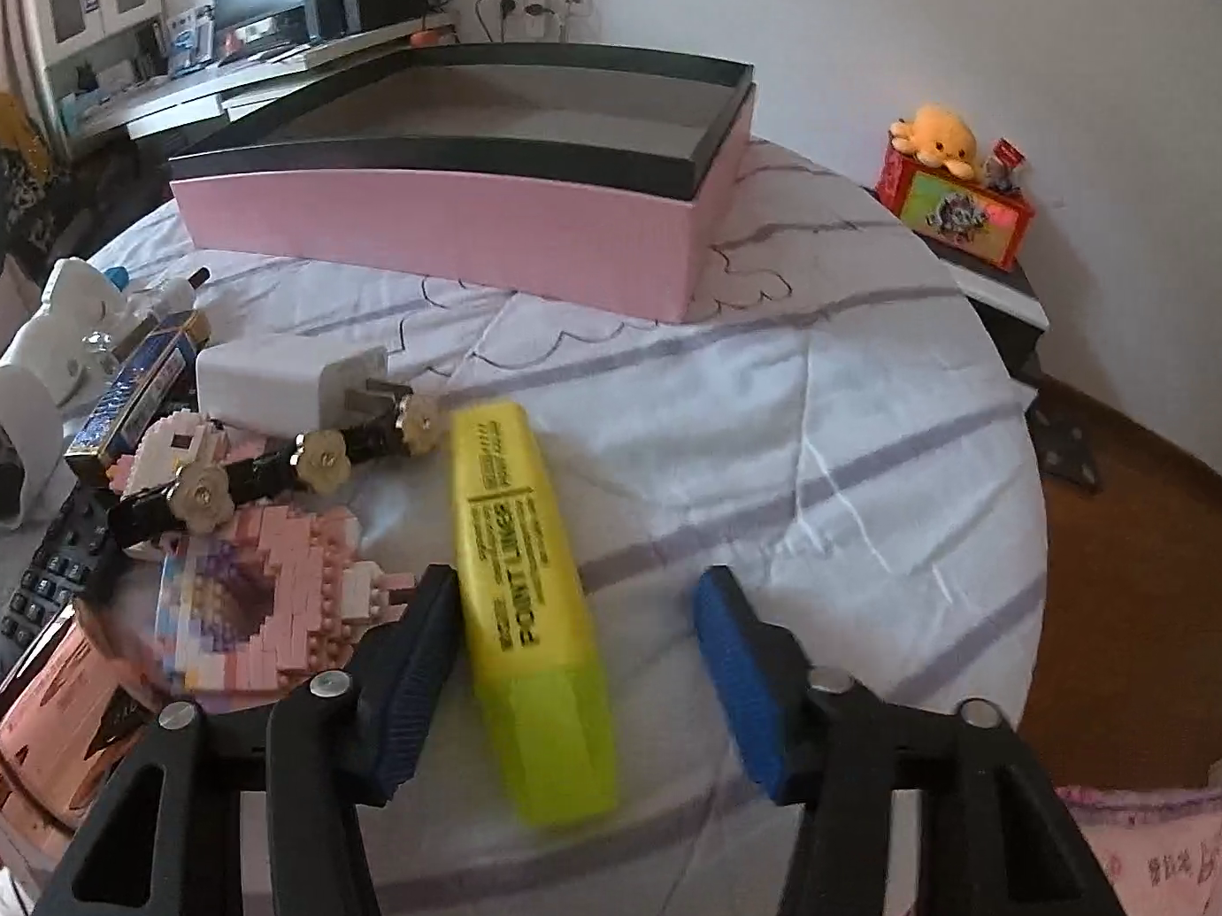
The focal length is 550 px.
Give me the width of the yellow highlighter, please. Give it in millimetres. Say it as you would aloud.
twenty-four millimetres
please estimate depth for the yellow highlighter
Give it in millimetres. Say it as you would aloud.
one hundred three millimetres
